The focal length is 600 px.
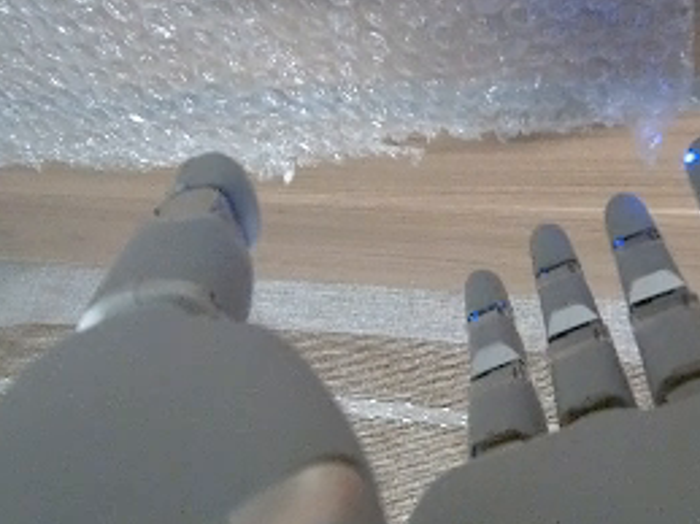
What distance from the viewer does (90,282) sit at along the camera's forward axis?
2.084ft

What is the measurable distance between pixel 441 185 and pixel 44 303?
1.634 feet

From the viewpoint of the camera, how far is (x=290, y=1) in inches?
7.03

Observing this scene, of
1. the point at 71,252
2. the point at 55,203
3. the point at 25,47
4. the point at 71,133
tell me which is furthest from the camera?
the point at 71,252

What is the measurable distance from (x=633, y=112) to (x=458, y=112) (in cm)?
6.1

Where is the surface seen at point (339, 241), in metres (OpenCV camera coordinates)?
(-0.003, -0.012, 0.403)

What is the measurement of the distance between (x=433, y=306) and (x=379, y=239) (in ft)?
0.374

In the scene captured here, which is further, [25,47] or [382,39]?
[25,47]

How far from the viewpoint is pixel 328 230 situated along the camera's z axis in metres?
0.390

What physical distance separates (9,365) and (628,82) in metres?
0.634

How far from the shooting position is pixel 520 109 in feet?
0.648

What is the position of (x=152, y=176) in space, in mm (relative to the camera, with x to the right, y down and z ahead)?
(-103, -43, 365)

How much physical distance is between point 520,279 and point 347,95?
8.86 inches

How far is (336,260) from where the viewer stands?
0.448 metres

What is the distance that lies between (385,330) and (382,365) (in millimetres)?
26

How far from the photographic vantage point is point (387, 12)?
171 mm

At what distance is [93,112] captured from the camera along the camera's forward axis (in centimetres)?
26.9

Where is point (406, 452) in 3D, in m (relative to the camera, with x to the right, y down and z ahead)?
(0.046, 0.131, 0.449)

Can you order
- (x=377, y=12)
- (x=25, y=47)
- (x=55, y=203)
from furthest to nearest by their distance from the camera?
1. (x=55, y=203)
2. (x=25, y=47)
3. (x=377, y=12)

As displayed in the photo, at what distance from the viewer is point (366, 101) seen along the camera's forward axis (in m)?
0.215

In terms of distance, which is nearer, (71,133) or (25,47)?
(25,47)

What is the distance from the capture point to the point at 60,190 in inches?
16.50
